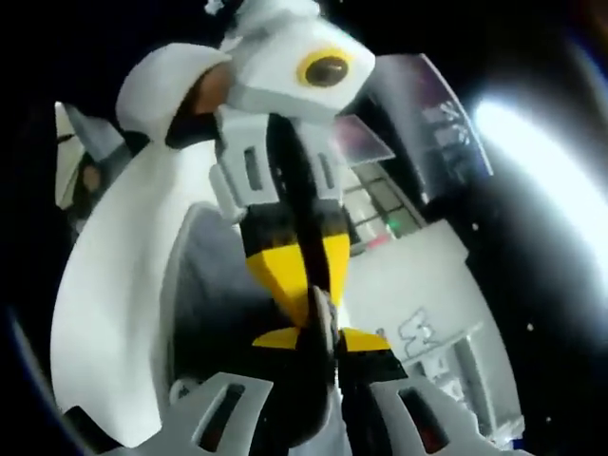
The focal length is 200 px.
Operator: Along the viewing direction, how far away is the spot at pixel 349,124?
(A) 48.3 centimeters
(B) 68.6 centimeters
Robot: B
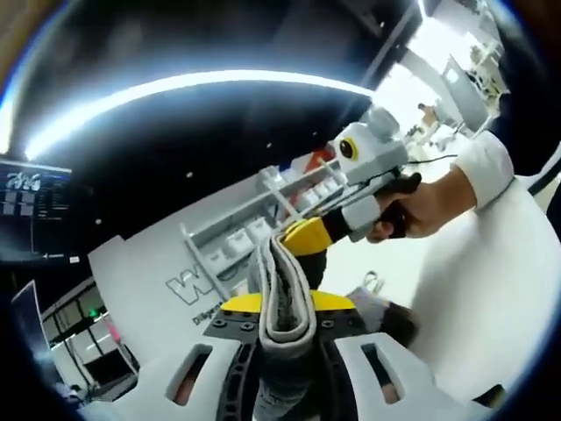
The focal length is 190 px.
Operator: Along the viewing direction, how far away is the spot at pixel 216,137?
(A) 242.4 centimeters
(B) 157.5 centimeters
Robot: A
